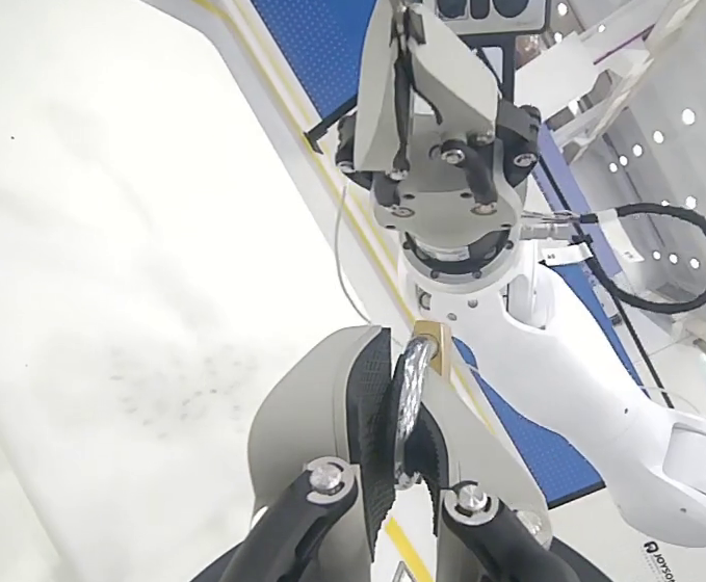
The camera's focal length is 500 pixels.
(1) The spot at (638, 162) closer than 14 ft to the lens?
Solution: no
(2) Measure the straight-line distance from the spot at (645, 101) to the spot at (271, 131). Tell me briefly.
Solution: distance from the spot at (645, 101) to the spot at (271, 131) is roughly 18.7 ft
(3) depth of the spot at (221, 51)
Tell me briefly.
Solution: Relative to the camera, the spot at (221, 51) sits at a depth of 8.9 ft.
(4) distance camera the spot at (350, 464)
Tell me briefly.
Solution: Seen from the camera, the spot at (350, 464) lies at a depth of 0.3 ft.
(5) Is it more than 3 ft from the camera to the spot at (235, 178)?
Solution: no
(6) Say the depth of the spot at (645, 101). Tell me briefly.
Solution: The estimated depth of the spot at (645, 101) from the camera is 20.8 ft.
